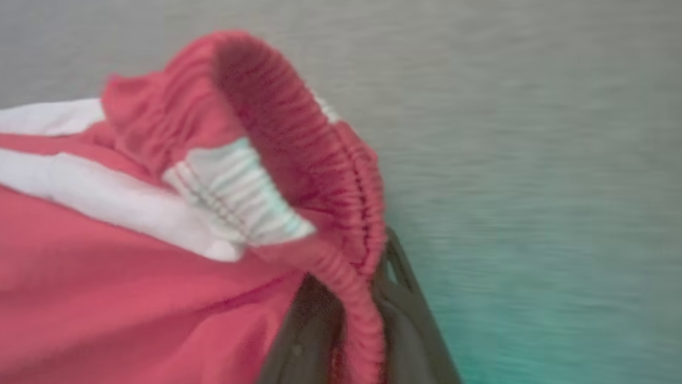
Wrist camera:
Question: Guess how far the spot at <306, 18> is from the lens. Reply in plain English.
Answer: The range from the camera to the spot at <306, 18> is 15.5 cm.

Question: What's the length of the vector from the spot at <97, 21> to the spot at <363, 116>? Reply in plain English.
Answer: The spot at <363, 116> lies at a distance from the spot at <97, 21> of about 16.4 cm.

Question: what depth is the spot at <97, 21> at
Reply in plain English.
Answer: In this image, the depth of the spot at <97, 21> is roughly 19.9 cm.

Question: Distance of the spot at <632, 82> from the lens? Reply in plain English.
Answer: The distance between the camera and the spot at <632, 82> comes out to 11.1 cm.

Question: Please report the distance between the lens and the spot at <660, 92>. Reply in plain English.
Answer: The spot at <660, 92> appears at a camera distance of 10.8 cm.

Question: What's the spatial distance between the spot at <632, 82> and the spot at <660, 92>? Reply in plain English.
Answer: In the real scene, the spot at <632, 82> and the spot at <660, 92> are separated by 0.8 cm, point to point.

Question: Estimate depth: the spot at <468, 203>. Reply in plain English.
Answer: From where the picture was taken, the spot at <468, 203> is about 11.5 cm away.

